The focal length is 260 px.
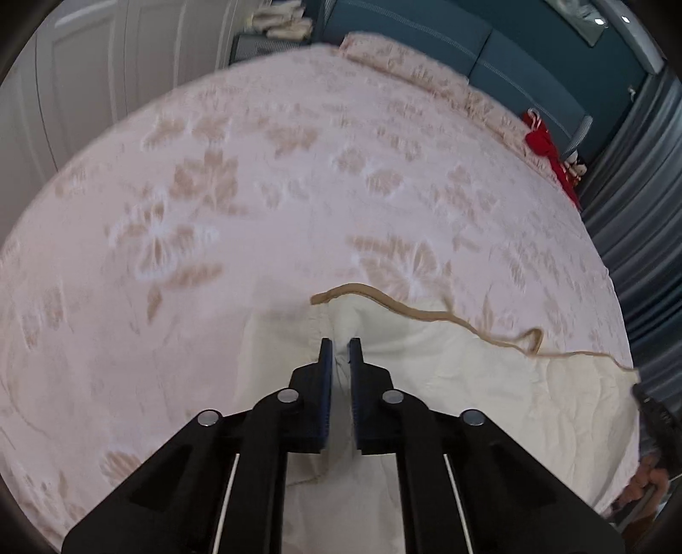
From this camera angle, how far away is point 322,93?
52.0 centimetres

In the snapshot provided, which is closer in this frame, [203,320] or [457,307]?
[203,320]

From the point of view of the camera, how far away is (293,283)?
238 mm

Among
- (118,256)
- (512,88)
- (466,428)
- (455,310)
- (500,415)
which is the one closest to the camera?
(466,428)

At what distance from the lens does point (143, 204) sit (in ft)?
0.713

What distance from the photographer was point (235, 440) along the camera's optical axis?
0.198ft

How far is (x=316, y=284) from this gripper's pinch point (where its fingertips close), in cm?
12.1

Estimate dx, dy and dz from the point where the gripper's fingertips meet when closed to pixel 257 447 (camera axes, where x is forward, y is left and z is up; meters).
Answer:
(-0.077, 0.021, -0.008)

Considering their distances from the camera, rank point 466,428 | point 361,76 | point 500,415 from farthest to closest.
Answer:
1. point 361,76
2. point 500,415
3. point 466,428

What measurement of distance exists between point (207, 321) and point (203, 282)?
3.7cm

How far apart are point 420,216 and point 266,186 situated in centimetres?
21.7

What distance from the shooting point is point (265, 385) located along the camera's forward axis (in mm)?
175

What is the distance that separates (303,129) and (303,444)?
44.4 cm

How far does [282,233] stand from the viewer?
0.862 ft

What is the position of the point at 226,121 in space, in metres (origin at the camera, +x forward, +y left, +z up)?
(0.339, 0.183, 0.250)

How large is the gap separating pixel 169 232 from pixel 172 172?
97 millimetres

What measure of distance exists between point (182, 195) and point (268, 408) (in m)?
0.263

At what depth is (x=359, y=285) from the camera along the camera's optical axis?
221mm

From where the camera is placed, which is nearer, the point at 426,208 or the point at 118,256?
the point at 118,256

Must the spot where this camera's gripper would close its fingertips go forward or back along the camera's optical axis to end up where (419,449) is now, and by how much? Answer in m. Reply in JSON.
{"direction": "back", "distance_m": 0.077}

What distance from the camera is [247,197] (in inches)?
10.70

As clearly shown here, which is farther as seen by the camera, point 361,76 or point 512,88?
point 512,88

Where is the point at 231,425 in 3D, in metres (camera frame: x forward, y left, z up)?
(0.065, 0.033, -0.045)

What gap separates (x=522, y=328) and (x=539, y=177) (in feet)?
3.799

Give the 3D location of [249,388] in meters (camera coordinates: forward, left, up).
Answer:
(0.173, 0.067, -0.082)

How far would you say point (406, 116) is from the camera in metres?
0.611

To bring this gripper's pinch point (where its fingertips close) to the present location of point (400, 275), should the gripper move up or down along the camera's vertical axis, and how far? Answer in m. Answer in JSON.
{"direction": "up", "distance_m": 0.037}
